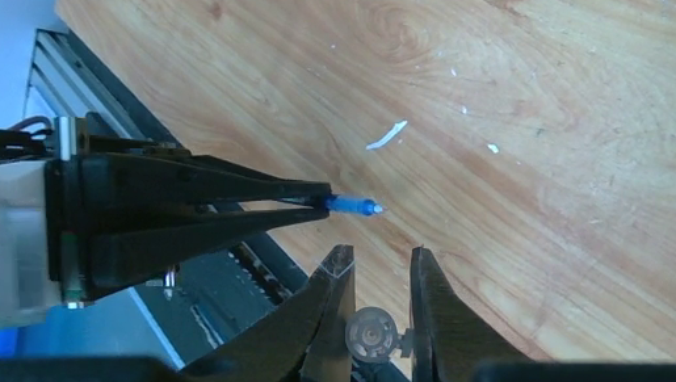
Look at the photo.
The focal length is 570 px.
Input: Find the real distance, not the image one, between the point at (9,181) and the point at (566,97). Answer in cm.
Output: Best guess: 23 centimetres.
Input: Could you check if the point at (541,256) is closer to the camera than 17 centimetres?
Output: No
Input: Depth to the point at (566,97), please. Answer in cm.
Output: 24 centimetres from the camera.
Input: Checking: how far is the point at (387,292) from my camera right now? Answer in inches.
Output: Looks like 13 inches.
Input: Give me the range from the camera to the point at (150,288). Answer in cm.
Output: That's 53 centimetres.
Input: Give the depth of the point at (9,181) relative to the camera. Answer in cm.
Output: Around 23 centimetres.
